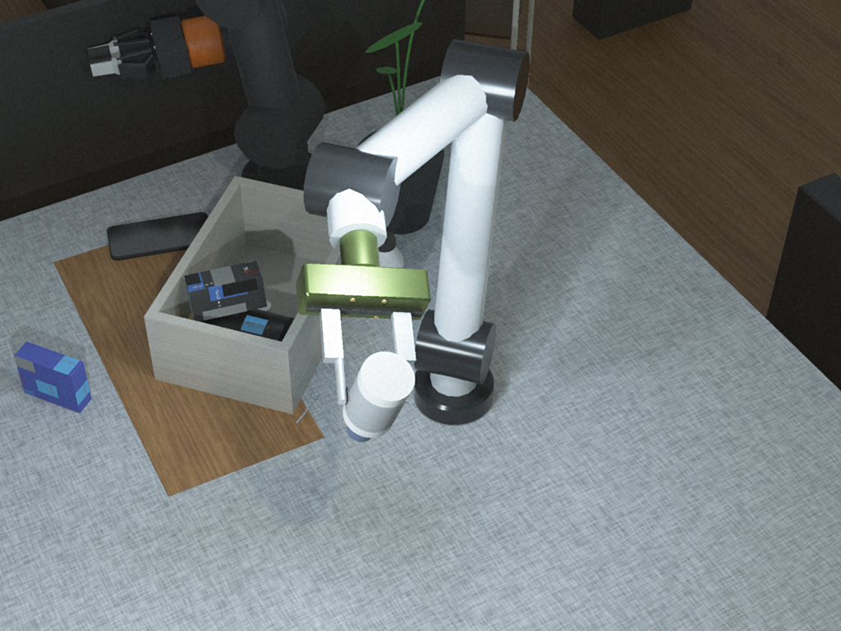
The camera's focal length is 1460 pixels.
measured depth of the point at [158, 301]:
6ft
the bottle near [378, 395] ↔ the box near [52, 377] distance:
2ft
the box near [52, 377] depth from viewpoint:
6ft
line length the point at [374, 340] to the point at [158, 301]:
1ft
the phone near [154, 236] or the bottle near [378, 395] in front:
the bottle
